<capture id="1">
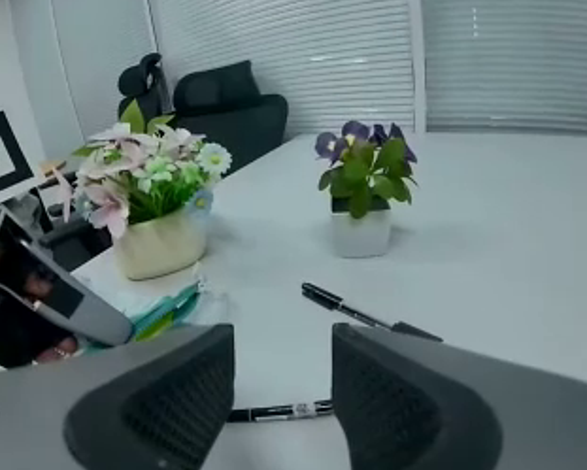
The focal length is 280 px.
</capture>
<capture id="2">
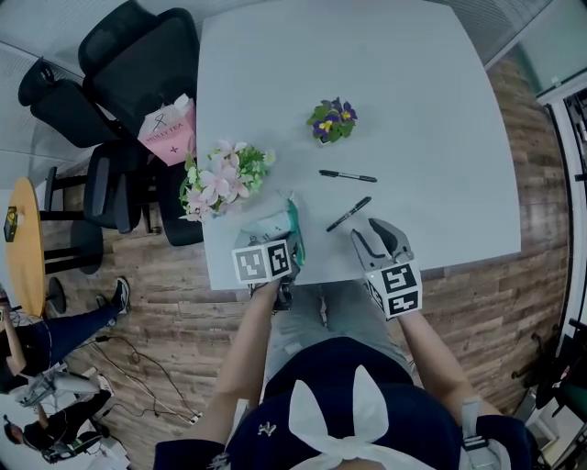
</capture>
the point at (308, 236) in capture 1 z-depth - 40.0 cm
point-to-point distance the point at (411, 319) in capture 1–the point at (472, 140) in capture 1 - 62.9 cm
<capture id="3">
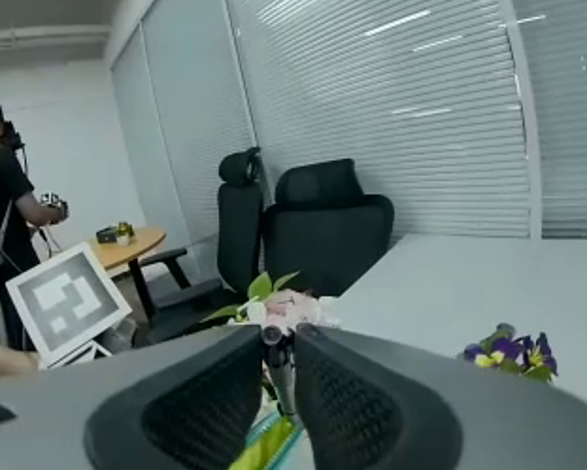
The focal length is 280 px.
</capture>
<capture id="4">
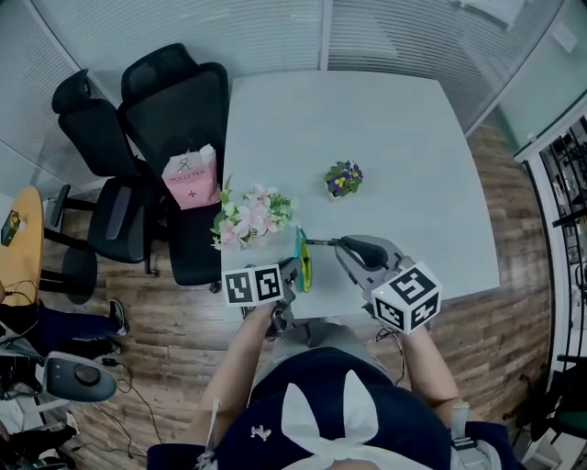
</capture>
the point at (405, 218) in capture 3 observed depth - 96.3 cm
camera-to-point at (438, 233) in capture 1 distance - 36.0 cm
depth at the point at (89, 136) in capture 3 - 240.8 cm
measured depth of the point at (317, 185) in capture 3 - 102.8 cm
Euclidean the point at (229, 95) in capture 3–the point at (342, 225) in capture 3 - 90.6 cm
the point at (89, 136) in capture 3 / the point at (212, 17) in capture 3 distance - 207.8 cm
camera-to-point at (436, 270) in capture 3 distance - 70.5 cm
